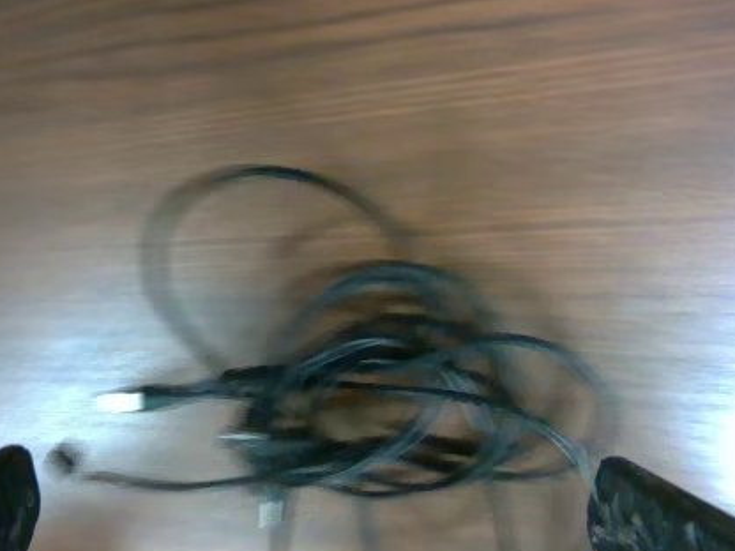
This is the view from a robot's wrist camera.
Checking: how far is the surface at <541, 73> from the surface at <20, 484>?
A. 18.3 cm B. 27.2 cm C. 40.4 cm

A.

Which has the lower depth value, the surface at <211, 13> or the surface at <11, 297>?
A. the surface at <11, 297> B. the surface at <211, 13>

B.

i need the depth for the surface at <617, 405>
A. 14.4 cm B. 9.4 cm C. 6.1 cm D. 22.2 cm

D.

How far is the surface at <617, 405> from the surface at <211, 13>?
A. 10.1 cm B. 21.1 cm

B.

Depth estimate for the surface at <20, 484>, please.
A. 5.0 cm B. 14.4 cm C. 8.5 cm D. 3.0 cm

C.

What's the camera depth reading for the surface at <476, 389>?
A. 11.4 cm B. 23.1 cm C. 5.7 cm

B.

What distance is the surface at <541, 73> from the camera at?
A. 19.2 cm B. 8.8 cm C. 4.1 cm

A.

